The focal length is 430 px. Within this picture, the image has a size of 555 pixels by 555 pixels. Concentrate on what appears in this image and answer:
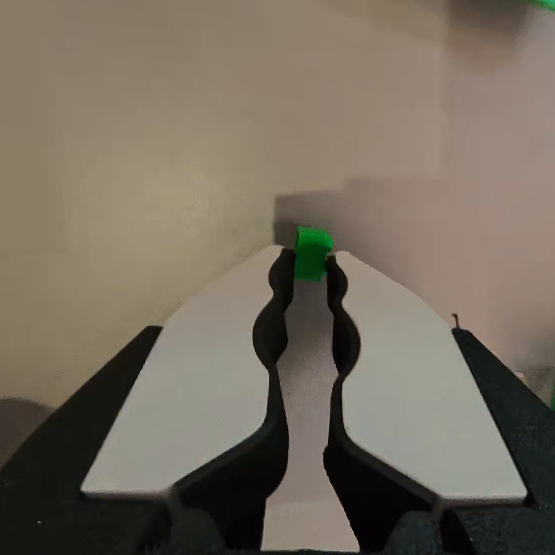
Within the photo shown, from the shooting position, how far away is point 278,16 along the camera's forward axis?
0.427 ft

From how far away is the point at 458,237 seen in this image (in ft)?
0.49

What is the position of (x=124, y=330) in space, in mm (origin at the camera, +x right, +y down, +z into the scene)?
(-59, 21, 174)

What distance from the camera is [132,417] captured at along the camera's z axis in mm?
75

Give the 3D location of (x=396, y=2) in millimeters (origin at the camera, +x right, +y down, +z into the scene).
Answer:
(35, -79, 125)

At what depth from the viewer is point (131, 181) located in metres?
0.15

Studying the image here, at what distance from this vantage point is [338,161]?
143mm

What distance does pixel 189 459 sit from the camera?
67 millimetres

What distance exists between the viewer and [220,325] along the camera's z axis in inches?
3.75

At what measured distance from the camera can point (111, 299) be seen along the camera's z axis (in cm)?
17.0

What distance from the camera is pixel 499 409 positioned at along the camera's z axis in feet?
0.24

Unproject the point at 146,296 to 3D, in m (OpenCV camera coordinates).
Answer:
(-0.049, 0.008, 0.168)
